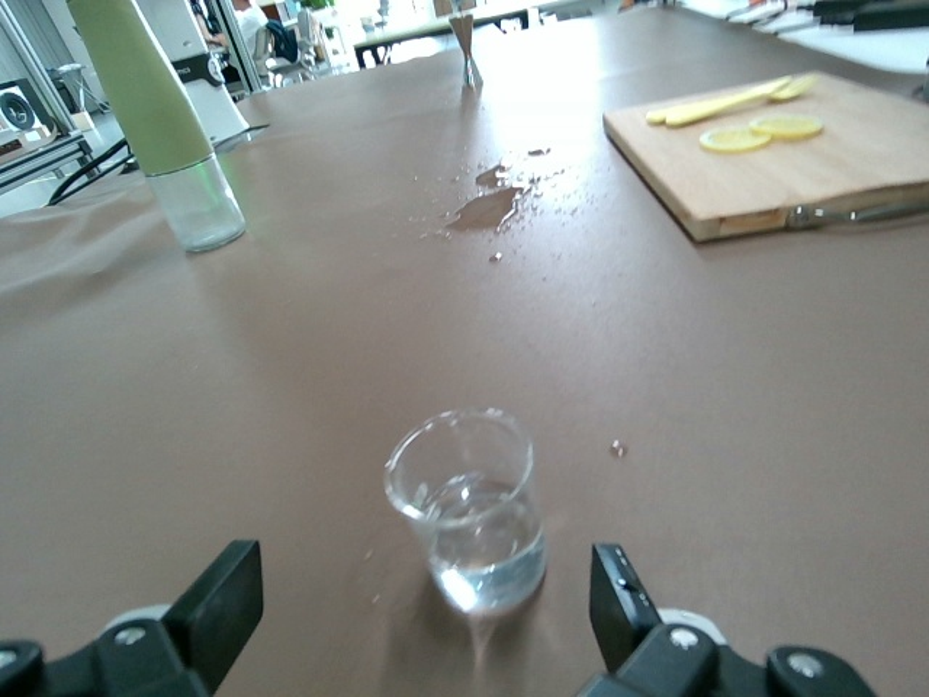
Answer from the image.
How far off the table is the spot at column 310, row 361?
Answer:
0.0 cm
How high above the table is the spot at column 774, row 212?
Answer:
1.5 cm
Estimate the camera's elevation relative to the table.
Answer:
19.1 cm
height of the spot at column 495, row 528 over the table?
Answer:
2.8 cm
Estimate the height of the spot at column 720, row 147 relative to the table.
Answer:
2.2 cm
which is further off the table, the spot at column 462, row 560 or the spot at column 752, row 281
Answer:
the spot at column 462, row 560
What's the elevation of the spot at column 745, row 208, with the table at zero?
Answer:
1.8 cm
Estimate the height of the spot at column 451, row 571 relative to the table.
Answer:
2.0 cm
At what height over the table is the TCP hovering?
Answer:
5.3 cm
